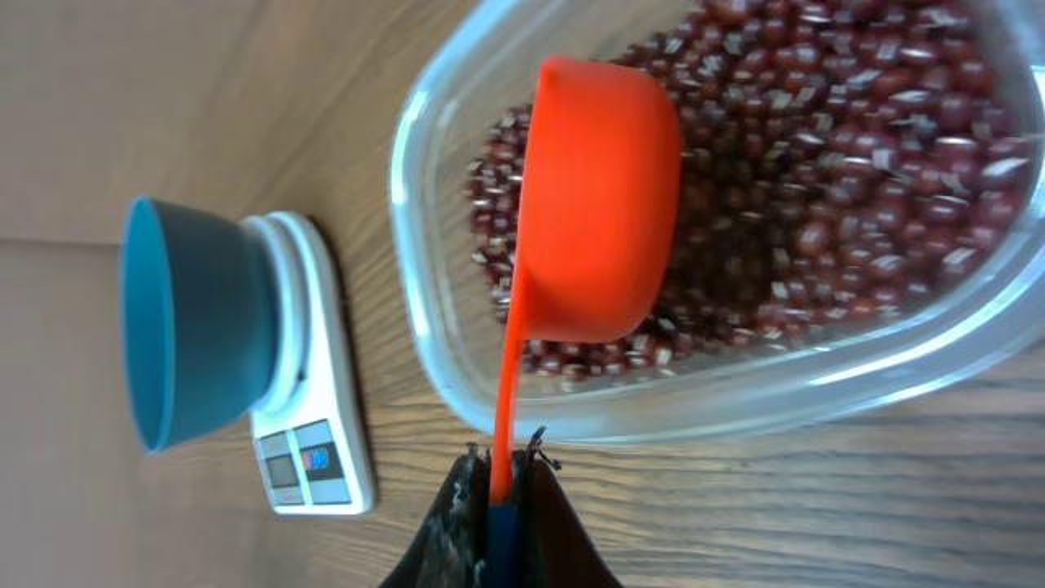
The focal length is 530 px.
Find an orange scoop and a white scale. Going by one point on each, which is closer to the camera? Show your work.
Orange scoop: pixel (604, 147), depth ≈ 9.9 cm
White scale: pixel (306, 425), depth ≈ 35.8 cm
Comparison: 9.9 < 35.8
Answer: orange scoop
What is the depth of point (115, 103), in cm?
57.3
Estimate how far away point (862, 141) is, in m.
0.12
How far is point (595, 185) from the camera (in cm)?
9.9
